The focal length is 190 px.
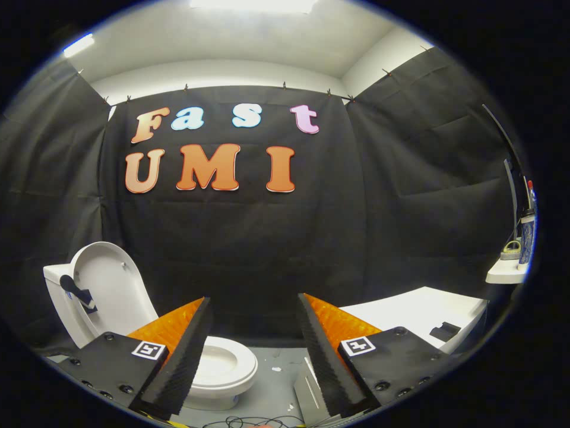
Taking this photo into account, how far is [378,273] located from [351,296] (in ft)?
0.86

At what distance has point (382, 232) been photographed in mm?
1120

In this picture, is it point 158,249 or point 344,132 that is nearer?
point 158,249

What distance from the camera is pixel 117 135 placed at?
3.315 feet

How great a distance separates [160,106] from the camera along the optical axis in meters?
1.12

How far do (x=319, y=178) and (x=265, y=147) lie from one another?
0.42 meters

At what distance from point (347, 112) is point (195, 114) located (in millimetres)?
1168

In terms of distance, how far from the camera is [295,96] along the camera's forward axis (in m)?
1.28

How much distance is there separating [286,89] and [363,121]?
26.44 inches

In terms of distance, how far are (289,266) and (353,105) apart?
149.6 cm

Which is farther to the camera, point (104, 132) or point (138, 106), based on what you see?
point (138, 106)

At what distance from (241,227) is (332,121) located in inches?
43.77

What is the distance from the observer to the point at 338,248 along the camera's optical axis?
3.941 feet

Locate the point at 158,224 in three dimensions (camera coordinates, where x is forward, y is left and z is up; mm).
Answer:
(1061, 805, -71)

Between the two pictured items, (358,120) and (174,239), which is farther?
(358,120)

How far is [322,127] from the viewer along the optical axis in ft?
4.18

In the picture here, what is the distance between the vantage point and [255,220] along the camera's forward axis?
1153mm

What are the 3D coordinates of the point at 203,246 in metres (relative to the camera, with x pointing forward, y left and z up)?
(1.093, 0.488, -0.226)

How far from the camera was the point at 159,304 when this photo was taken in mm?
1029

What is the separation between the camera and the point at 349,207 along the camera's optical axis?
4.022 ft

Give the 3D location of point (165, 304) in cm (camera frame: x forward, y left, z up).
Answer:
(103.4, 80.9, -72.7)
